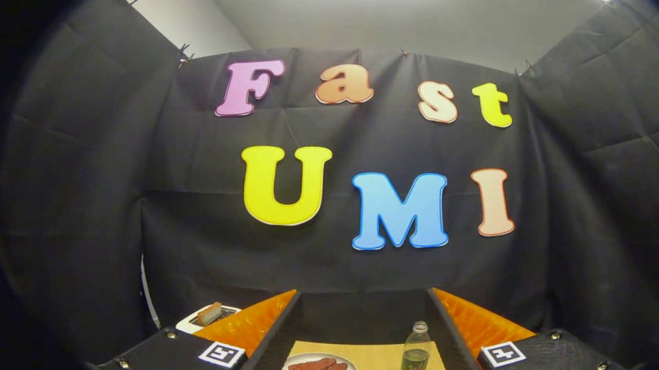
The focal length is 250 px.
The surface at column 555, row 149 from the surface at column 418, row 177, distance? Reply in plain English. -> My estimate is 25.6 inches.
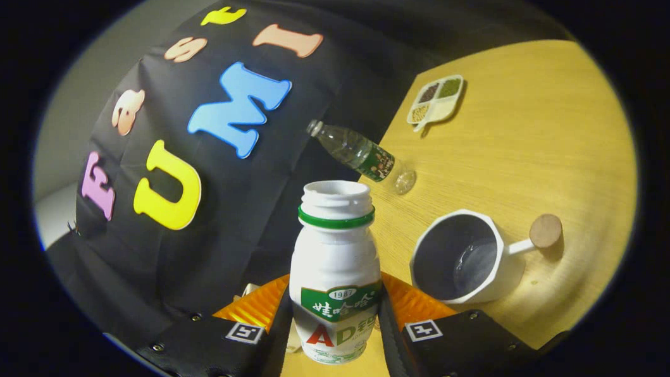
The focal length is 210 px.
The small divided dish at pixel column 436, row 100 from the small white bottle at pixel column 335, row 274, distance? Reply in plain English. -> My estimate is 19.3 inches.
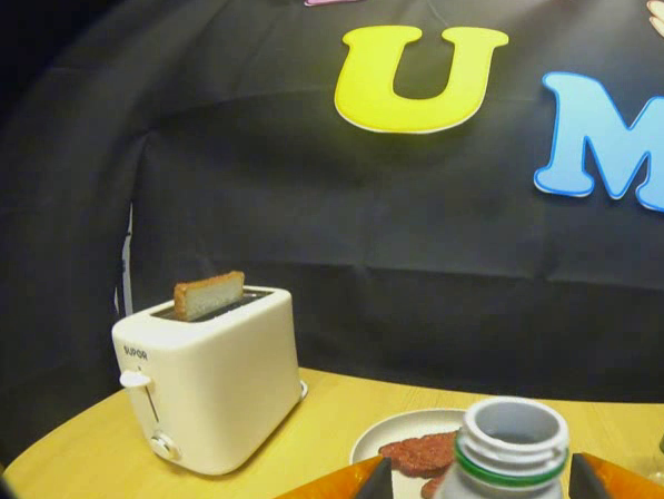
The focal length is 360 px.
The surface at column 459, row 281 from the surface at column 323, row 211, distance? Reply in plain English. -> My estimate is 10.9 inches.
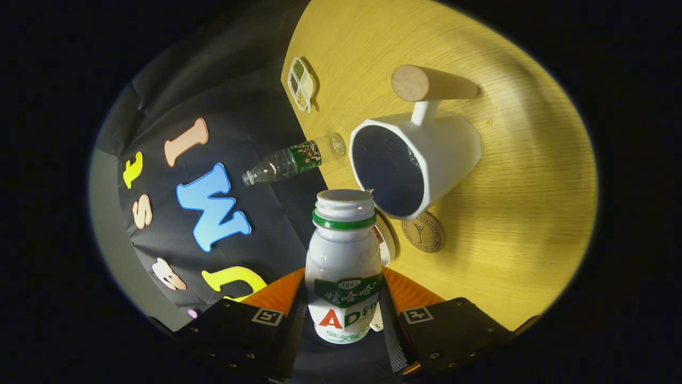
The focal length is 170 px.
The round coaster at pixel column 423, row 232 from the white cup at pixel column 426, row 154, distance? Reply in plain English. -> My estimate is 8.6 inches.
